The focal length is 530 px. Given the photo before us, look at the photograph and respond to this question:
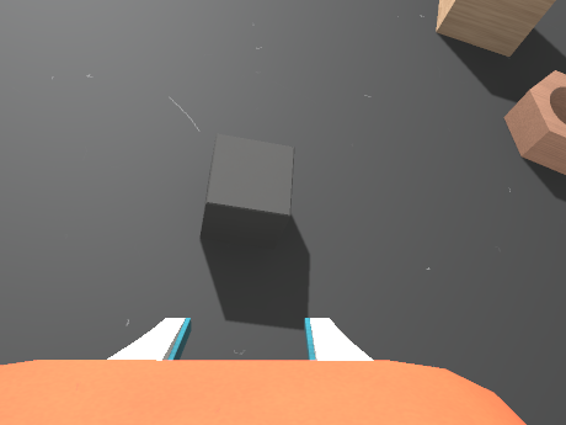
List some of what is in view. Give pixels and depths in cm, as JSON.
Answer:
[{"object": "nut", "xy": [550, 133], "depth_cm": 23.0}]

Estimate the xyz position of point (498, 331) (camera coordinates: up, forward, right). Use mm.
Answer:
(-45, 202, 82)

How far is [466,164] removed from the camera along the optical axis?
0.24 meters

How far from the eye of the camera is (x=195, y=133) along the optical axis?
214 millimetres

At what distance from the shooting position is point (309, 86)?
23.9 cm

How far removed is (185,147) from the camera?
0.21 metres

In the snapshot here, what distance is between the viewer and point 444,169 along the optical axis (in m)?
0.23

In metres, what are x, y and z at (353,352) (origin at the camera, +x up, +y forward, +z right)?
(-0.036, 0.135, 0.018)

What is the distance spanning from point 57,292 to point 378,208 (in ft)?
0.41

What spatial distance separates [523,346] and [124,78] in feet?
0.62

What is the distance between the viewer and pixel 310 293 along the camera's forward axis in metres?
0.19

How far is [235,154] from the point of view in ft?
0.59

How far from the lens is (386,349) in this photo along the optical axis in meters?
0.19
